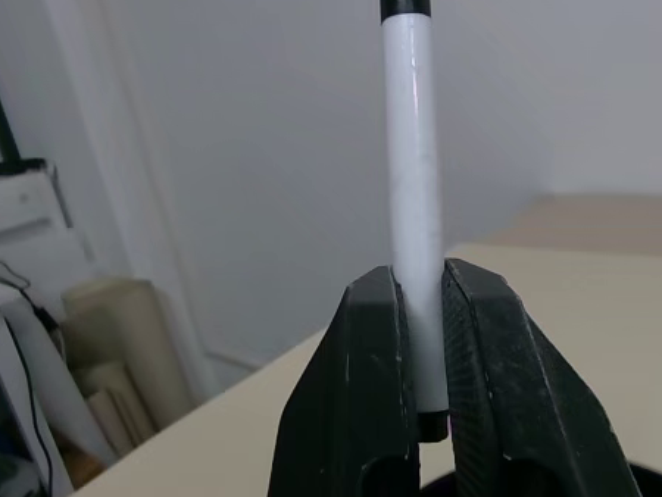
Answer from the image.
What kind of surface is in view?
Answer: A pale beige tabletop
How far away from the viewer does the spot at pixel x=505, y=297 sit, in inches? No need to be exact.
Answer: about 3 inches
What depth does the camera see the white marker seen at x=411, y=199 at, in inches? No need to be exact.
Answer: about 4 inches
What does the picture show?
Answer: A black gripper holds a white, marker-like stick with black ends upright near a beige tabletop.
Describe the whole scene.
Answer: Two dark gripper fingers pinch a white cylindrical object with black ends in front of a pale wall. A beige tabletop stretches out on the right. On the left, beyond the table, there are blurry beige rounded objects, white items and dark cables.
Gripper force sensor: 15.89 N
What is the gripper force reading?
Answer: 15.89 N
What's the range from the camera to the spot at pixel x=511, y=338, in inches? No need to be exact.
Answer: about 3 inches
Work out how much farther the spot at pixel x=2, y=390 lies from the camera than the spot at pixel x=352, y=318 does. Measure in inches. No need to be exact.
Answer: about 39 inches
